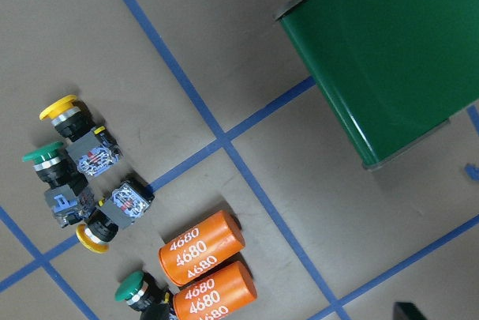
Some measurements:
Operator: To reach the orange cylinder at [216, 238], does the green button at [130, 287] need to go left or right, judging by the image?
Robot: right
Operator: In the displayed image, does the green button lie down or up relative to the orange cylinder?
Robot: down
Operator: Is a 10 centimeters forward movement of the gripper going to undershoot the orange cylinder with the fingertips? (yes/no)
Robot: yes
